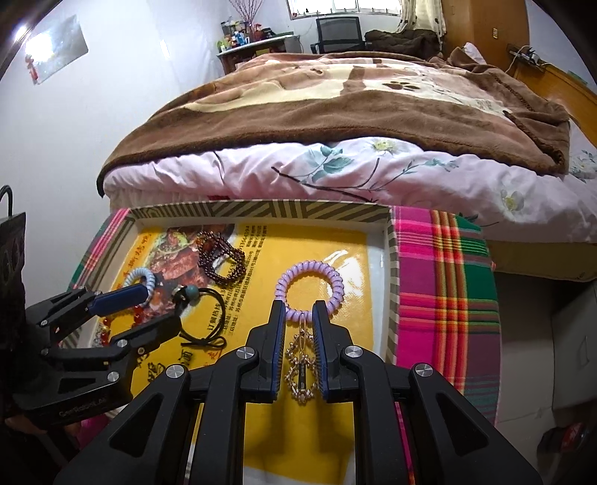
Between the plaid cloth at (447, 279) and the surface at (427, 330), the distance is 4.9 centimeters.
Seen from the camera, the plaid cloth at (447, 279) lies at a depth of 16.3 centimeters.
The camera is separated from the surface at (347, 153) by 37.7 centimeters.
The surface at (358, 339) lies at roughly 15.1 centimeters from the camera.
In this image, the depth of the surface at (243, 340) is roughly 16.4 centimeters.
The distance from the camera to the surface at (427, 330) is 14.4 centimeters.
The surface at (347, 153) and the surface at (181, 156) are 39.6 centimeters apart.
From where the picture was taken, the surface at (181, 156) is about 48.3 centimeters away.
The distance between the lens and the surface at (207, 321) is 17.7 centimeters.
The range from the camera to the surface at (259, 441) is 11.7 centimeters.
